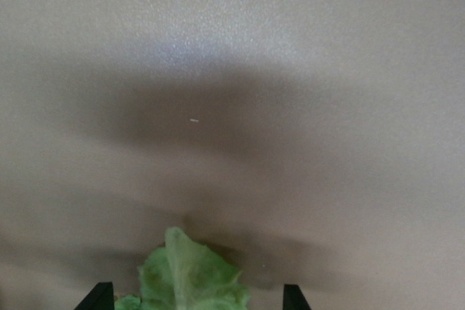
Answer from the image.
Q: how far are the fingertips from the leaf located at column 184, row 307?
1.2 centimetres.

